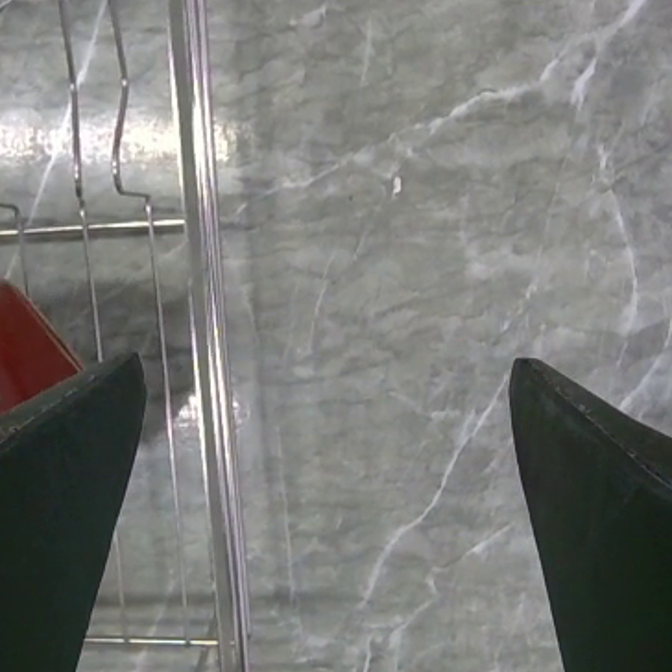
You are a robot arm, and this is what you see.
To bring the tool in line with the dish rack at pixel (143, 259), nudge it left.
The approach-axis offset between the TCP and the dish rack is 145 millimetres.
